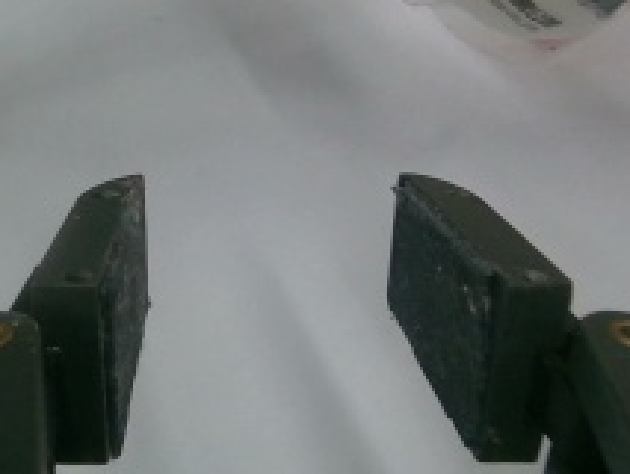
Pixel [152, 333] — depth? 7.6 inches
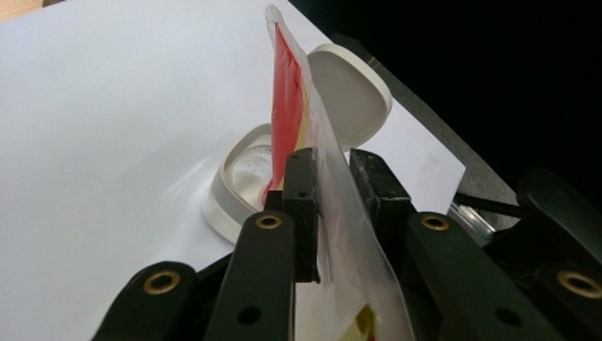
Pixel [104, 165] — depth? 11.0 inches
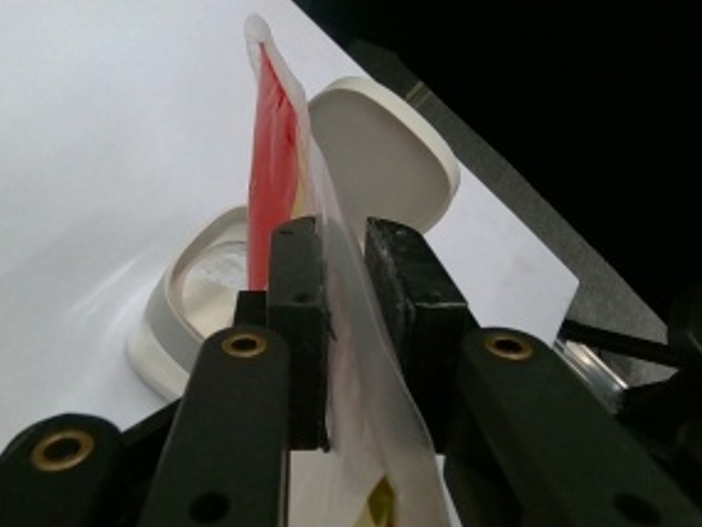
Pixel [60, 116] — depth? 12.7 inches
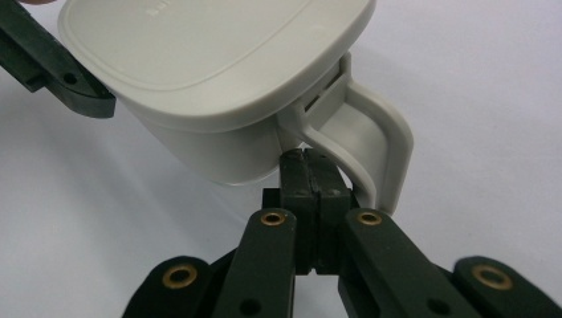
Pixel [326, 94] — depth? 3.1 inches
